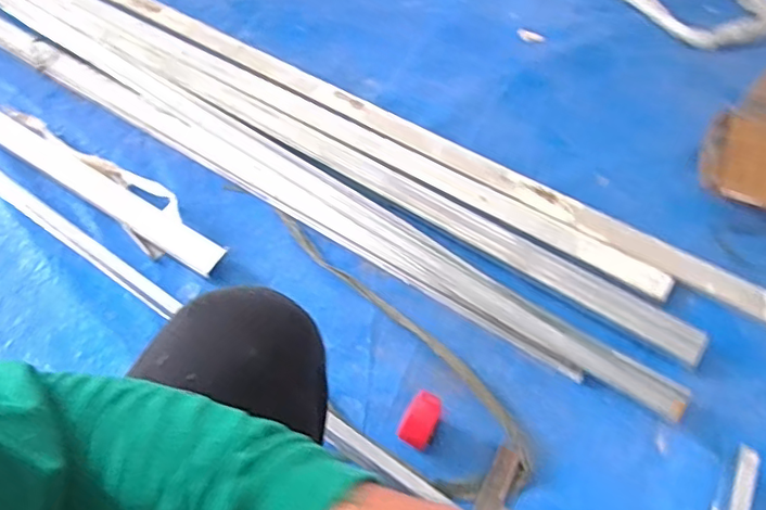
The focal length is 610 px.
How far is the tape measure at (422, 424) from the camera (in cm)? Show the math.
Edge pixels: (432, 393), (409, 445)
Physical size: about 7.3 cm
Size in pixels = sqrt((432 - 409)^2 + (445 - 393)^2) = 57 px
Depth = focal length * physical size / size in pixels = 610 * 7.3 / 57 = 78.1 cm
